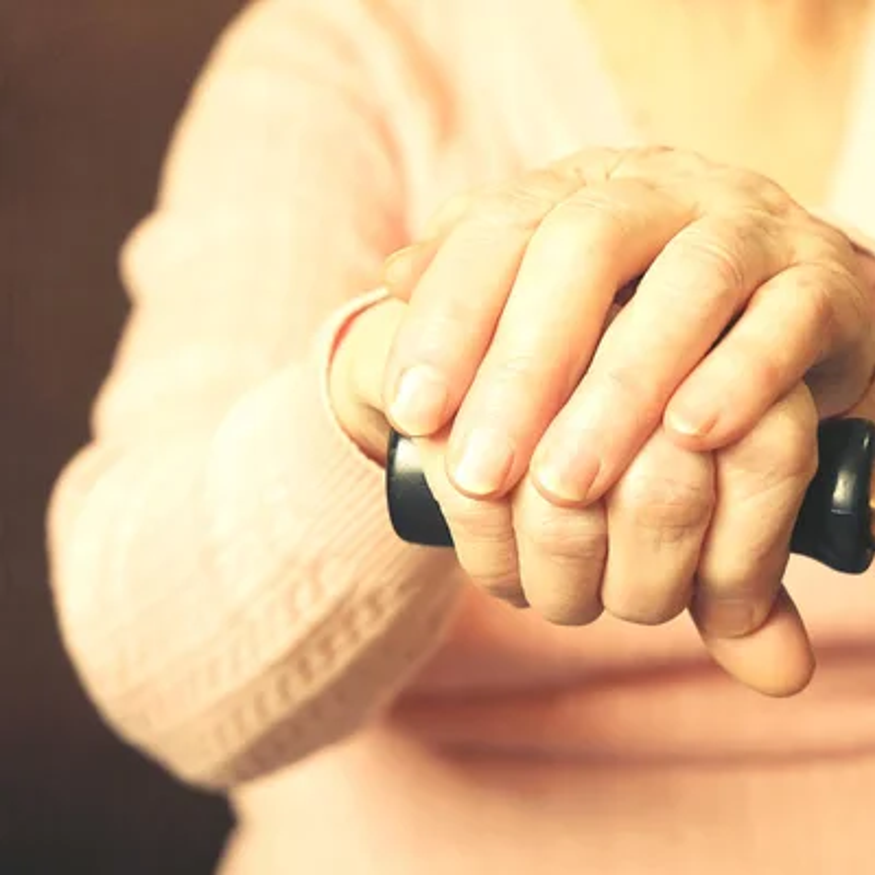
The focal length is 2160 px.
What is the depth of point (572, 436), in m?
0.527
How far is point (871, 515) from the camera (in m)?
0.529
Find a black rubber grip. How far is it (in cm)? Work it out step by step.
Location: (812, 530)
Endpoints: (388, 499), (869, 499)
Size in pixels = 869 - 388 = 481 px
Actual size ≈ 12.0 cm
Depth = focal length × actual size / size in pixels = 2160 × 12.0 / 481 = 53.9 cm
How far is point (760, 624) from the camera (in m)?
0.559
